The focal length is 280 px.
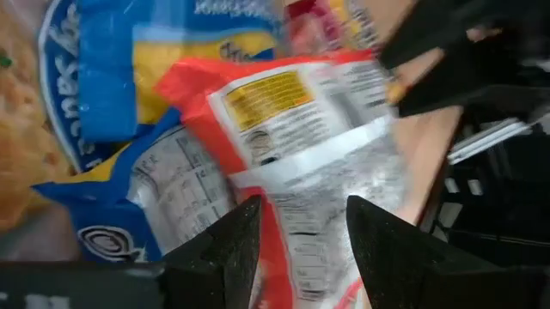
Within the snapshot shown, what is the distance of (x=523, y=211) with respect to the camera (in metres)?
0.565

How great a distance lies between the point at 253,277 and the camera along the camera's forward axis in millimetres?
88

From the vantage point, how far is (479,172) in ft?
1.797

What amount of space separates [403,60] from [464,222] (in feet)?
9.297

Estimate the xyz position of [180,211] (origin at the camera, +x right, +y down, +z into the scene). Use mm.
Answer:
(-37, 21, 106)

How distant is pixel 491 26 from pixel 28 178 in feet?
0.632

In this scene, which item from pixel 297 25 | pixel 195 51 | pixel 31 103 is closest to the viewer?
pixel 31 103

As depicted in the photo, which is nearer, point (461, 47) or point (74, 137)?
point (74, 137)

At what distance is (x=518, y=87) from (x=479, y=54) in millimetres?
32

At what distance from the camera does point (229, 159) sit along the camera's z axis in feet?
0.343

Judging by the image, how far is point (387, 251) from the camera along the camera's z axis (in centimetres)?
7.4

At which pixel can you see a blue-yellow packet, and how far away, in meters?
(113, 94), 0.097 meters

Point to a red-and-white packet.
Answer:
[300, 154]

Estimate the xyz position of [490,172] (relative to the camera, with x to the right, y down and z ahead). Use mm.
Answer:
(415, 28, 537)

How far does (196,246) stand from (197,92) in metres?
0.057

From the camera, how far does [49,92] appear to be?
89 millimetres

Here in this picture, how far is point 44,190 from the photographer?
0.272ft

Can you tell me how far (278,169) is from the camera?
10.0cm

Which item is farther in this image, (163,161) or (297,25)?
(297,25)
